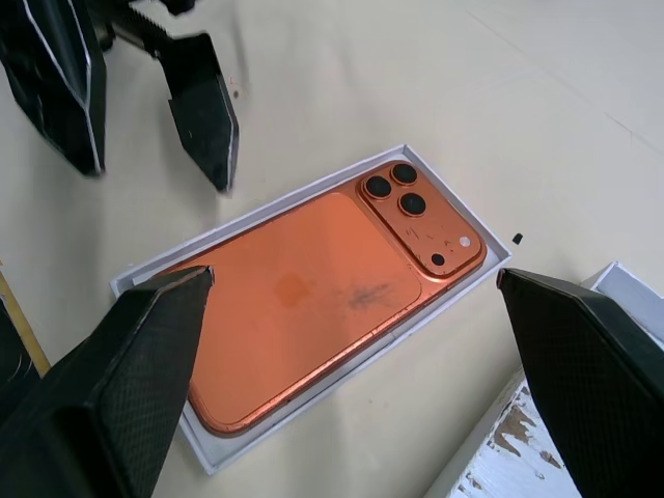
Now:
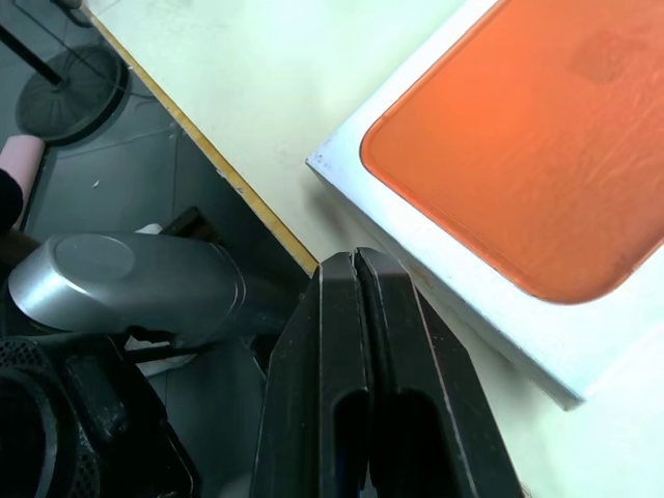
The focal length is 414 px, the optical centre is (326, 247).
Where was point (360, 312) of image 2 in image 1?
on the gripper
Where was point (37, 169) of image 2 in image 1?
out of view
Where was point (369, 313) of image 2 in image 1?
on the gripper
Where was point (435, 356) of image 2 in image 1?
on the gripper
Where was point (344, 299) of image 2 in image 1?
on the gripper
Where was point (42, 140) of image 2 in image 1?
out of view
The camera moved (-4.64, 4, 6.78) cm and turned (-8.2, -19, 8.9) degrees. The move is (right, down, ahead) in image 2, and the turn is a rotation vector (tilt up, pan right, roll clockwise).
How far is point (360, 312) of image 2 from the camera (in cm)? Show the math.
In image 1: it moves with the camera, so can't triangulate
Depth ~ 6.9 cm
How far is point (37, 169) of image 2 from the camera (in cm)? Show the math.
In image 1: out of view, so can't triangulate
Depth ~ 100.9 cm
